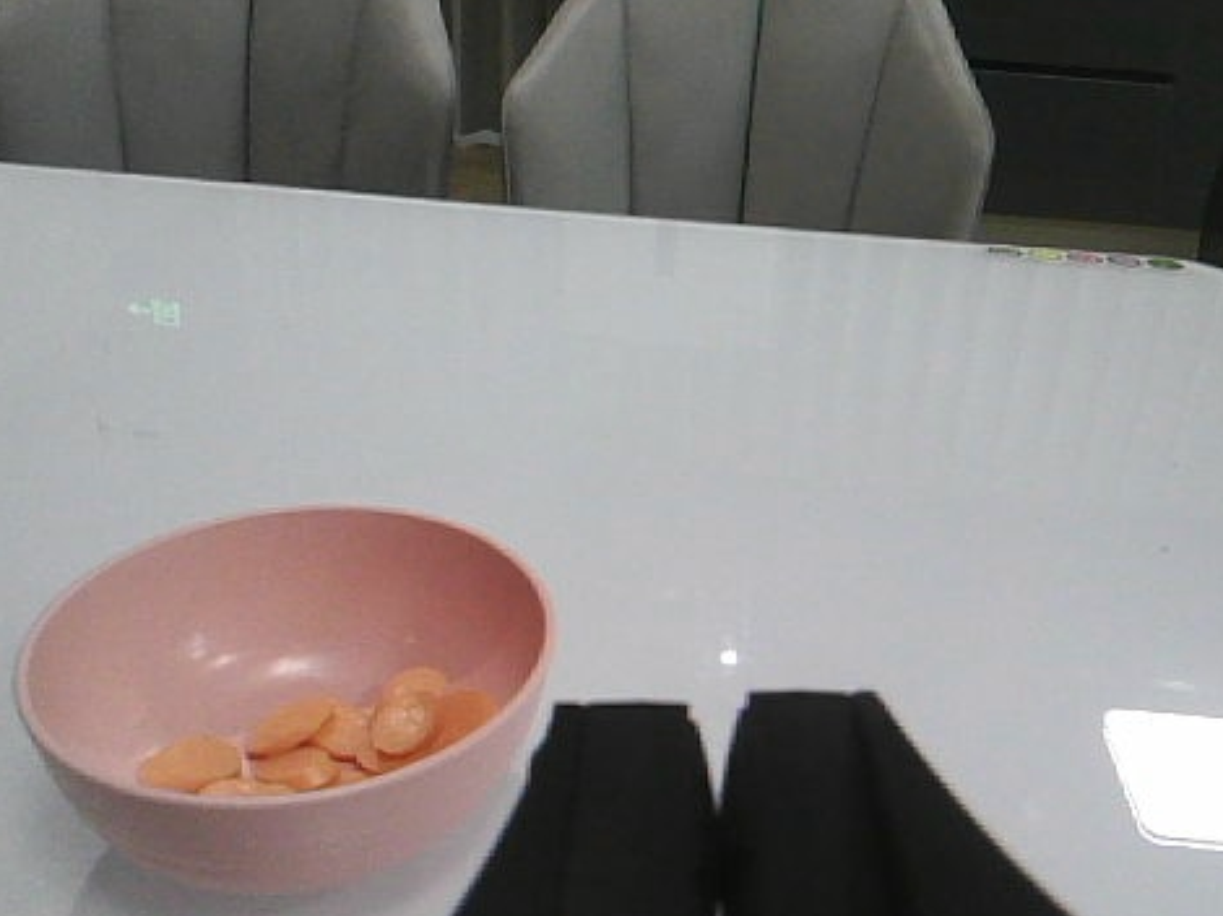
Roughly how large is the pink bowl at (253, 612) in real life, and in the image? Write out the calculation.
Real span ~ 12.2 cm
Edges: (16, 700), (537, 700)
Span in the image = 537 - 16 = 521 px
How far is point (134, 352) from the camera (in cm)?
63.8
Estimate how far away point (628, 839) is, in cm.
9.9
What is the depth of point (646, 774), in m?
0.108
